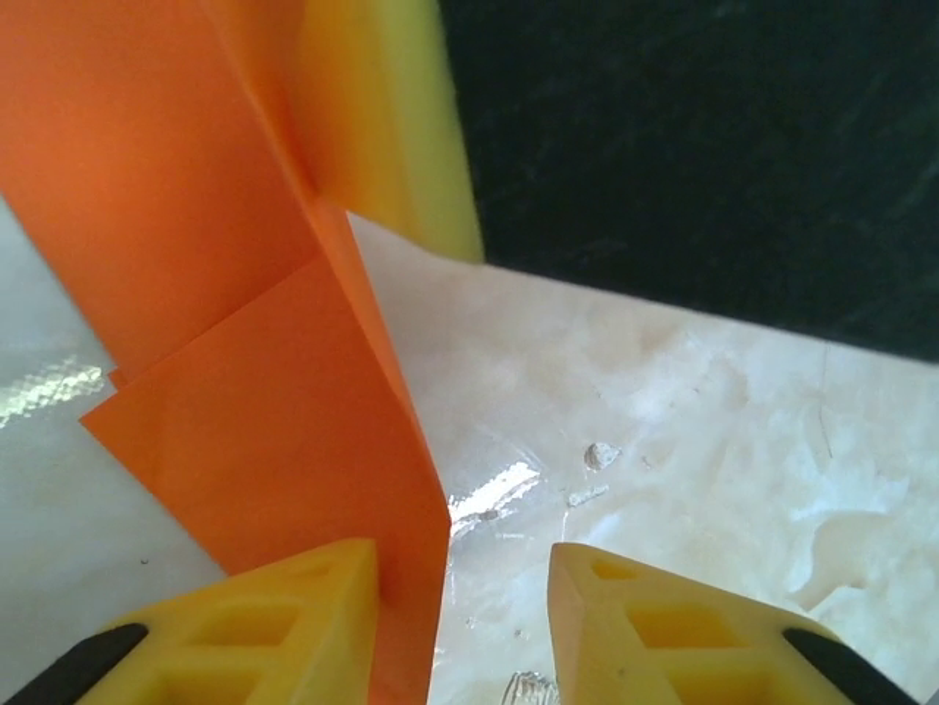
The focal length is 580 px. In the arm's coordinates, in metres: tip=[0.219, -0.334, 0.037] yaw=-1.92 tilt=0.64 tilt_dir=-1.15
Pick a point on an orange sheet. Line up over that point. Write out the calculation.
Orange sheet: at (269, 432)
Where the gripper would land: (429, 542)
Gap right in the image ≈ -0.028 m
Gap up in the image ≈ 0.021 m
Image right, in the arm's axes = (cos(yaw), sin(yaw)) = (cos(-1.92), sin(-1.92)) = (-0.342, -0.940)
Image up, in the arm's axes = (-sin(yaw), cos(yaw)) = (0.940, -0.342)
Move = gap right × image right + gap up × image up = -0.028 × (-0.342, -0.940) + 0.021 × (0.940, -0.342) = (0.029, 0.019) m
New position = tip + move = (0.219, -0.334) + (0.029, 0.019) = (0.248, -0.315) m
Length of the move = √(0.029² + 0.019²) = 0.035 m
Lined up to begin with (within 0.02 m)? 0.035 ≥ 0.02, so no
